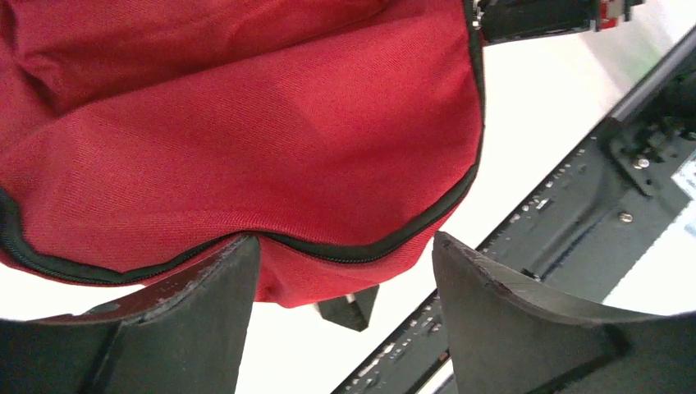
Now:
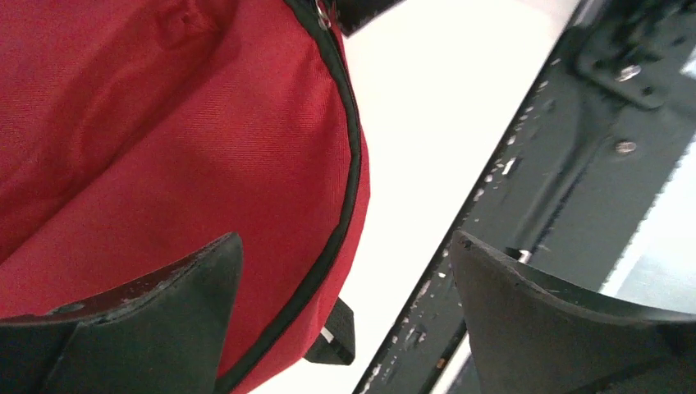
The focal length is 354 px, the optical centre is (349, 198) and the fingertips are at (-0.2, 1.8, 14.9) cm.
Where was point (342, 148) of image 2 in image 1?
[472, 120]
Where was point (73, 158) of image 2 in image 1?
[224, 39]
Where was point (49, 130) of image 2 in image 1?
[226, 7]
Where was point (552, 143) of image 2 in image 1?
[576, 197]
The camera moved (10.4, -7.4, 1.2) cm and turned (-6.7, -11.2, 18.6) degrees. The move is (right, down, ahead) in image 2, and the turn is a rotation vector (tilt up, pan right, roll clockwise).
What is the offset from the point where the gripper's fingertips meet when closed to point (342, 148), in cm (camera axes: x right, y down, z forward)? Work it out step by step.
In image 1: (472, 120)
Lens distortion: small
Corrected for the turn = (472, 120) rotated by (6.7, 11.2, -18.6) degrees = (518, 14)
Disparity in x = 518 − 342 = 176 px
Pixels from centre = 518 − 349 = 169 px
Depth = (focal length × move right − pixels from centre × move ahead) / disparity = (354 × 10.4 − 169 × 1.2) / 176 = (3681.6 − 202.8) / 176 = 3478.8 / 176 = 19.8 cm
Right of the camera = (x − centre x) × depth / focal length = (342 − 349) × 19.8 / 354 = -0.4 cm
Down from the camera = (y − centre y) × depth / focal length = (148 − 198) × 19.8 / 354 = -2.8 cm
From the fingertips = (right, down, depth) − fingertips = (-0.4, -2.8, 19.8) − (-0.2, 1.8, 14.9) = (-0.2, -4.6, 4.9) cm
Between the fingers? no
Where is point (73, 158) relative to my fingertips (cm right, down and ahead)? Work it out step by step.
In image 1: (224, 39)
Lens distortion: small
Corrected for the turn = (224, 39) rotated by (6.7, 11.2, -18.6) degrees = (243, 37)
Disparity in x = 243 − 73 = 170 px
Pixels from centre = 243 − 349 = -106 px
Depth = (focal length × move right − pixels from centre × move ahead) / disparity = (354 × 10.4 − (-106) × 1.2) / 170 = (3681.6 − (-127.2)) / 170 = 3808.8 / 170 = 22.4 cm
Right of the camera ≈ -17.7 cm
Down from the camera ≈ -2.6 cm
From the fingertips = (right, down, depth) − fingertips = (-17.7, -2.6, 22.4) − (-0.2, 1.8, 14.9) = (-17.5, -4.4, 7.5) cm
Between the fingers? no
